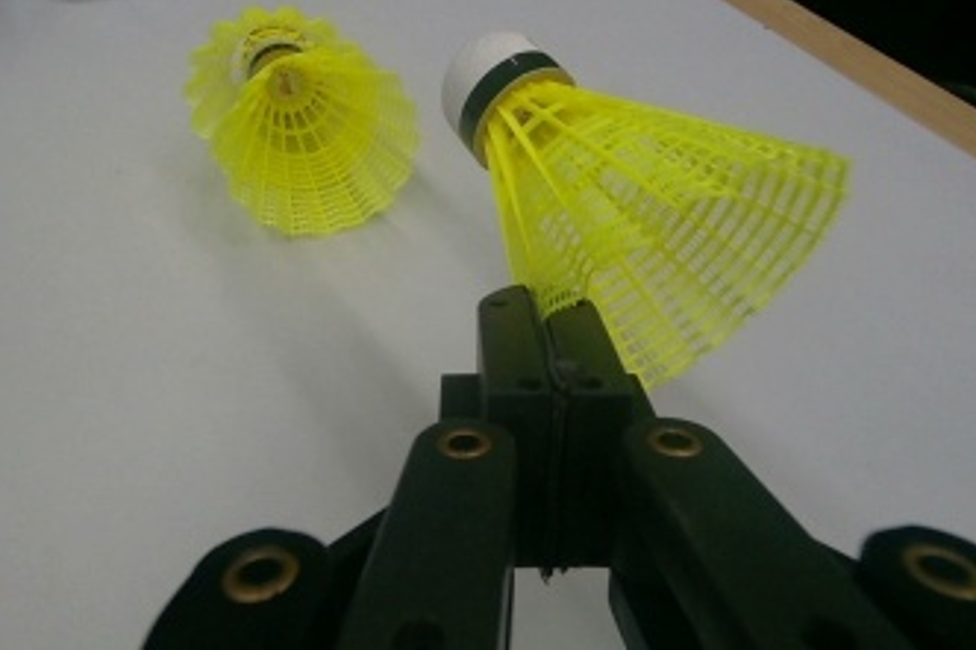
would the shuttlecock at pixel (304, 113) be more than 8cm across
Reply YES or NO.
NO

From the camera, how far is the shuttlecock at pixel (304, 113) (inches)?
9.7

